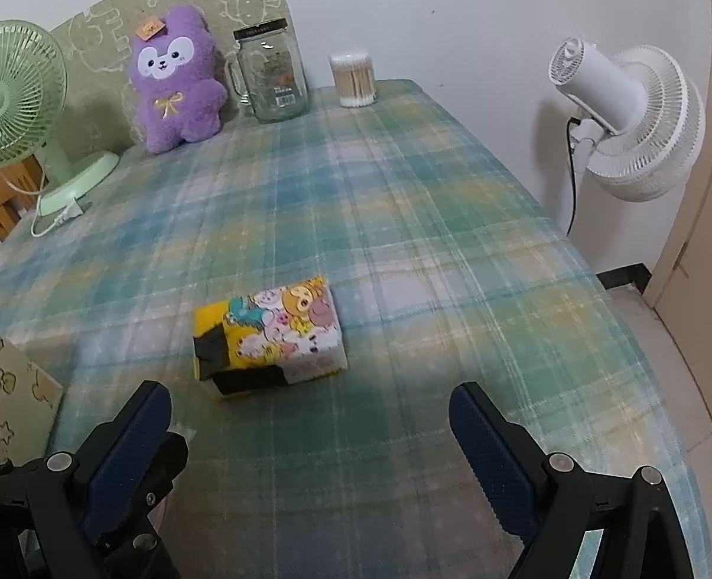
I'd like to know which is nearer the camera: pixel (506,133) or pixel (117,543).
Answer: Closer: pixel (117,543)
Give me the range from the camera to pixel (422,381). A rough figure will do.
Answer: Looks like 17 cm.
How far away from the viewer does pixel (191,135) sit? A rough figure will do.
Answer: 45 cm or so.
Camera distance of pixel (44,261)? A rough figure will do.
Answer: 31 cm, roughly.
How much distance separates the camera from pixel (490,243)? A rough figure will do.
Answer: Somewhere near 23 cm.
If I'm looking through this camera, how far away is pixel (338,417)? A rough figure will do.
Answer: Maybe 16 cm.
